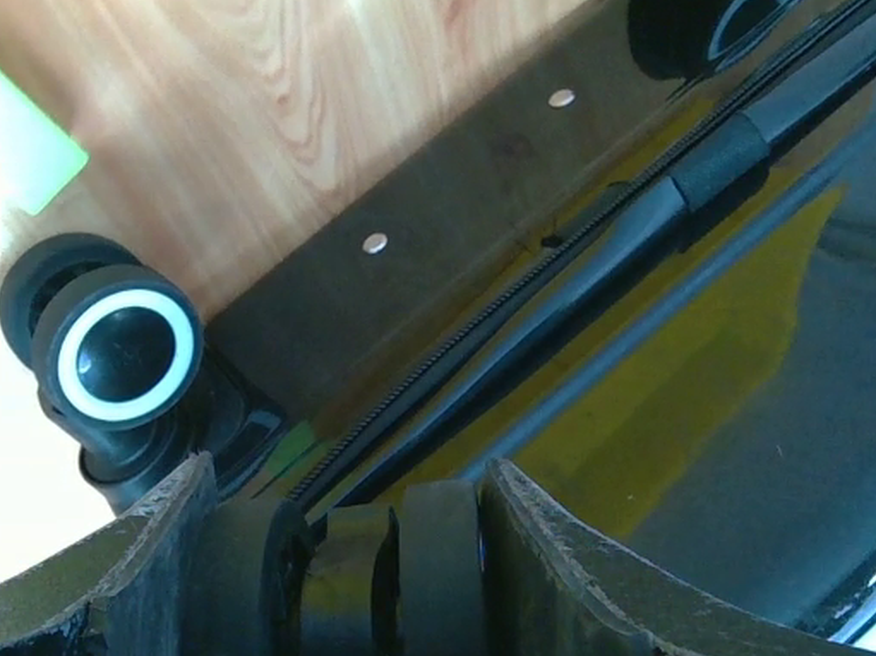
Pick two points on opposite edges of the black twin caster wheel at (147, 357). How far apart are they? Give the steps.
Physical span ≈ 5.5 cm
Opposite edges: (63, 427), (197, 317)
Apparent span = √((197 − 63)² + (427 − 317)²) = 173 px
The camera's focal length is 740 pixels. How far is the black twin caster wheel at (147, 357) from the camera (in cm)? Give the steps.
Depth = focal length × physical span / apparent span = 740 × 5.5 / 173 = 23.5 cm
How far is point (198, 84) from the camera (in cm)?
25.3
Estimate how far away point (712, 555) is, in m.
0.169
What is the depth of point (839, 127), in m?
0.215
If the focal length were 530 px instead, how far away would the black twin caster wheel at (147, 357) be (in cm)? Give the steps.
Depth = focal length × physical span / apparent span = 530 × 5.5 / 173 = 16.8 cm
